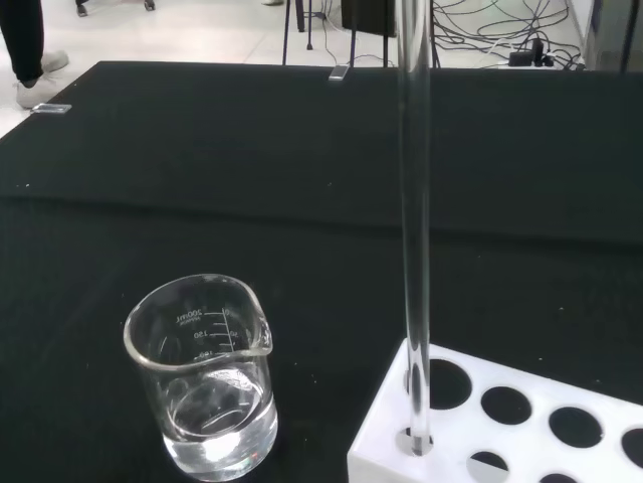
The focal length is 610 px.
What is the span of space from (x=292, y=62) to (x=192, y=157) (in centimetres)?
218.0

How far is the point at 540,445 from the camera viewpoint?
0.249 meters

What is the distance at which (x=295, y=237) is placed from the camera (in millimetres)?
513

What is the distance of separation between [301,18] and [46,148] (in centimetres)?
249.1

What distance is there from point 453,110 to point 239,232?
295 millimetres

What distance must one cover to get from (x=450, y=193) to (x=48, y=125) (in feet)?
1.534

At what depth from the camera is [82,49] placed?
9.866 ft

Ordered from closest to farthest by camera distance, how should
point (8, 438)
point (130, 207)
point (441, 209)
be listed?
point (8, 438), point (441, 209), point (130, 207)

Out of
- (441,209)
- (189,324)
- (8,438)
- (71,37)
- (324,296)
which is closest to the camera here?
(189,324)

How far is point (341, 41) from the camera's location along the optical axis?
287.1 cm

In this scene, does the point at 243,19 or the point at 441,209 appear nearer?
the point at 441,209

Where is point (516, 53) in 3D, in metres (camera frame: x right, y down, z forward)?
(0.791, -0.777, 2.545)

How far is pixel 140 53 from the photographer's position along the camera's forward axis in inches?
115.17

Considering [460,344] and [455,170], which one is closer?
[460,344]

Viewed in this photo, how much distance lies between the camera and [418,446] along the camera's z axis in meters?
0.249

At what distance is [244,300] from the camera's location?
0.324 m

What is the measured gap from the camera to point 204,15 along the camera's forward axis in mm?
3285

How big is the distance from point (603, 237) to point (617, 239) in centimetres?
1.0

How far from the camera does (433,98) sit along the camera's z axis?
699mm

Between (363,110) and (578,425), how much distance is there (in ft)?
1.601

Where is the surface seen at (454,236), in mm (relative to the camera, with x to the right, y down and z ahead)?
(106, -5, 499)

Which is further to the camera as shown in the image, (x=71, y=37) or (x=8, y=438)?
(x=71, y=37)

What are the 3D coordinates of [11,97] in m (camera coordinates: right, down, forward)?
(-1.342, -0.625, 2.659)
